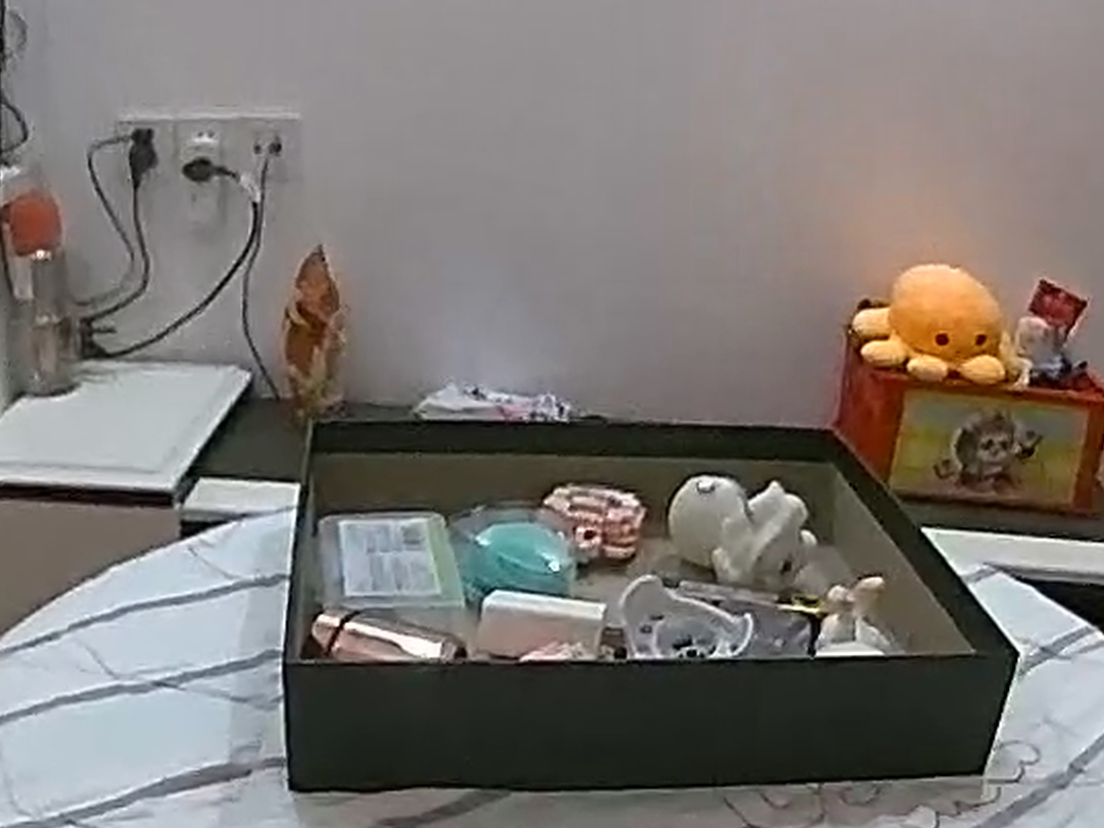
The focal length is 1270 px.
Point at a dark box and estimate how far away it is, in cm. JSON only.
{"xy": [915, 711], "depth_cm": 45.2}
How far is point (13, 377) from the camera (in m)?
1.61
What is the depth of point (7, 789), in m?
0.45
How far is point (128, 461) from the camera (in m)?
1.44
